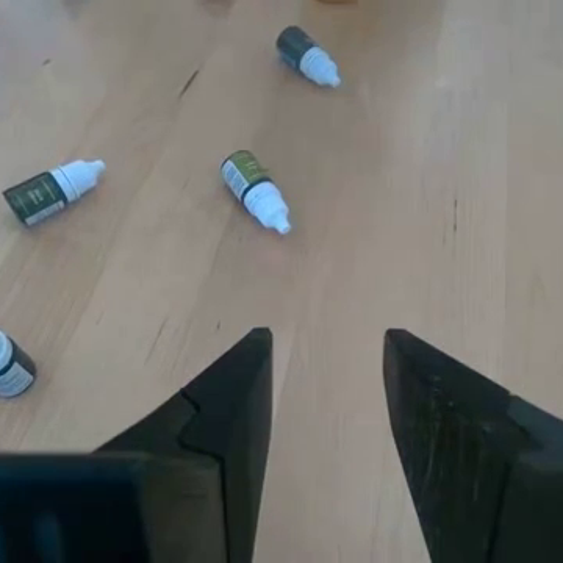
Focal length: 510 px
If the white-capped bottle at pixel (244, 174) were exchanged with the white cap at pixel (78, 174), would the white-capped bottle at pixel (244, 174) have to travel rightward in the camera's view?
no

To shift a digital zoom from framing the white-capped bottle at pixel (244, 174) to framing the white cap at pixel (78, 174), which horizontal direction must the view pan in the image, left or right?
left

